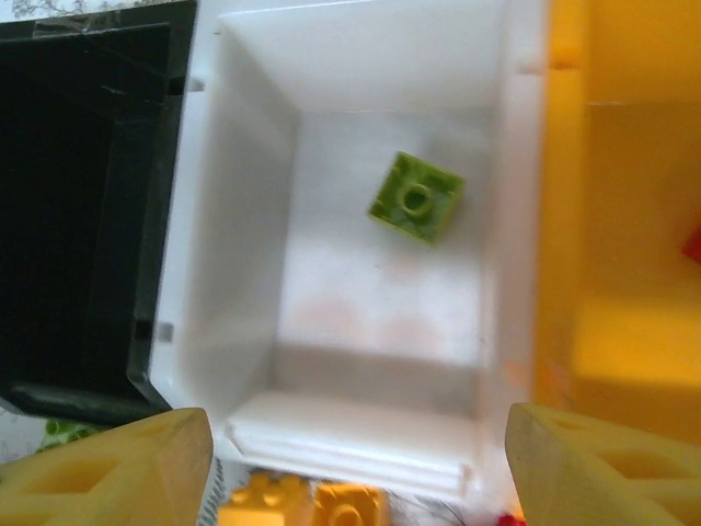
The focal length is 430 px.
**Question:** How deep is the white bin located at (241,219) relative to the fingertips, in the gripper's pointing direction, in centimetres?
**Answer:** 10 cm.

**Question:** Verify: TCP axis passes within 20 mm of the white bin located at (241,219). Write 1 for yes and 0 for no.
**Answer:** 0

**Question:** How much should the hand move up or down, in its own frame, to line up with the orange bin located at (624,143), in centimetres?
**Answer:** Up: 4 cm.

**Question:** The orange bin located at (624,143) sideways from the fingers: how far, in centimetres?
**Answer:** Right: 12 cm.

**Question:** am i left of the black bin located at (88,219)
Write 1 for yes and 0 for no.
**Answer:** 0

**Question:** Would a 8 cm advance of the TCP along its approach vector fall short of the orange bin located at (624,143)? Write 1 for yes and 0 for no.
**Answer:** 1

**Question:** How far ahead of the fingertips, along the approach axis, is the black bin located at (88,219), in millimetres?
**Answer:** 162 mm.

